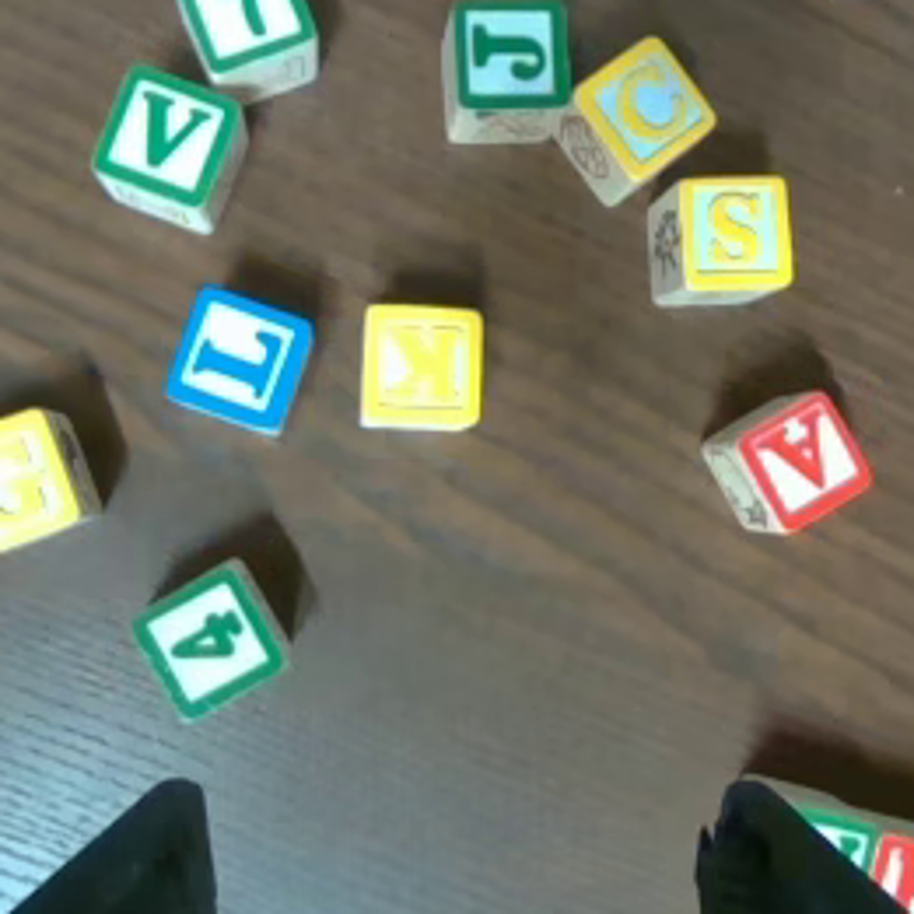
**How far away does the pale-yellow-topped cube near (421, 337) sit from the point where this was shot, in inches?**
11.5 in

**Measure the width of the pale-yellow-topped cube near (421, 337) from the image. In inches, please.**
1.2 in

